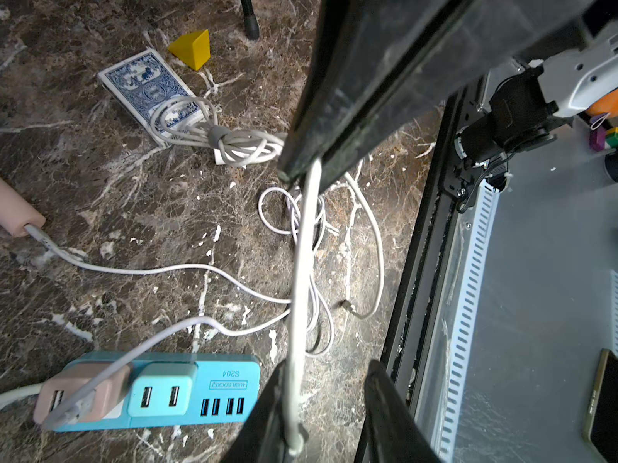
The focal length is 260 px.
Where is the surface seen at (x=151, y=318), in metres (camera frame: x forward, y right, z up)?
(0.273, -0.157, -0.081)

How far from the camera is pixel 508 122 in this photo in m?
0.331

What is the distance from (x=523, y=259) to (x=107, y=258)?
1.974ft

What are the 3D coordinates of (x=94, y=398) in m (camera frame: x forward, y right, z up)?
(0.188, -0.145, -0.106)

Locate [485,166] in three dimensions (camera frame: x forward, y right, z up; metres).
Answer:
(0.440, 0.314, 0.108)

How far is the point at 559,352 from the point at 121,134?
709mm

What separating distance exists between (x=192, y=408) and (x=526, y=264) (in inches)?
21.00

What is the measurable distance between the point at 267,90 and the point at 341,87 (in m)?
0.337

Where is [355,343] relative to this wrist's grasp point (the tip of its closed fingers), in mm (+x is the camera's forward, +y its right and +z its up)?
(231, 53, -84)

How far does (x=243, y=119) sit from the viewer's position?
0.340 meters

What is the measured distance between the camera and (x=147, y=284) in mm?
277

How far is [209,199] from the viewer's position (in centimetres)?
30.9

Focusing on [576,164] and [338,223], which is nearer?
[338,223]

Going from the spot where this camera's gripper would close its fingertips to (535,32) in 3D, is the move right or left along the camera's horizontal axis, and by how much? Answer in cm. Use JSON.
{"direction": "right", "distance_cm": 4.3}

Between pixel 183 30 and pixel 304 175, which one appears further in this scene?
pixel 183 30

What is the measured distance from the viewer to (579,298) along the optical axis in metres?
0.461

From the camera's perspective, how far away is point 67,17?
0.991ft

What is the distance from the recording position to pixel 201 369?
0.250 metres

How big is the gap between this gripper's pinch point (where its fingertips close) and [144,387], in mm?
172

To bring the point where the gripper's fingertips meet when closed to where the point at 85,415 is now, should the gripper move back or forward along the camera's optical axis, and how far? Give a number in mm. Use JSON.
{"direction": "forward", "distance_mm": 89}

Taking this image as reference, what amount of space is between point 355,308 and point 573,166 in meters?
0.601

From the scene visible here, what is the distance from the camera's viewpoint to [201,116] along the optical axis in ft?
1.019

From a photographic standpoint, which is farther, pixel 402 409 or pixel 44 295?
pixel 44 295

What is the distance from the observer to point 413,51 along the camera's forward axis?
0.058m

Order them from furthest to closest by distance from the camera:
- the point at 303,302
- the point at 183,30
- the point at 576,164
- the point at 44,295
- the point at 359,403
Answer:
the point at 576,164
the point at 183,30
the point at 359,403
the point at 44,295
the point at 303,302

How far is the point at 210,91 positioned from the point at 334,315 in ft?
1.008

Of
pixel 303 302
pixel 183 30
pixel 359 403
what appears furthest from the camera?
pixel 183 30
